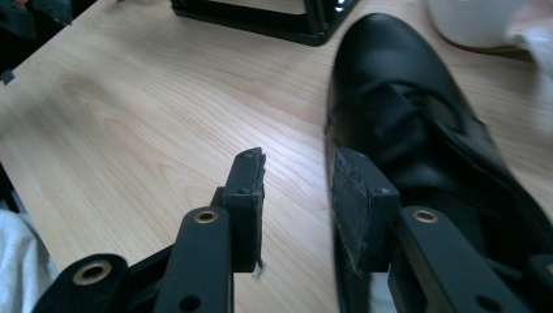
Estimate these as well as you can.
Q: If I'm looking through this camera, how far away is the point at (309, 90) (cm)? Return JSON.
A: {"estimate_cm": 27.1}
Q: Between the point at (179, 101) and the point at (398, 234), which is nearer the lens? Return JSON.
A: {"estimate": "point at (398, 234)"}
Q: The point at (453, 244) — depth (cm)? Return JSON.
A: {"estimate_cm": 6.1}
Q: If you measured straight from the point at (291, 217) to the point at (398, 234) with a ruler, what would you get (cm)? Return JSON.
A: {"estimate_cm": 14.6}
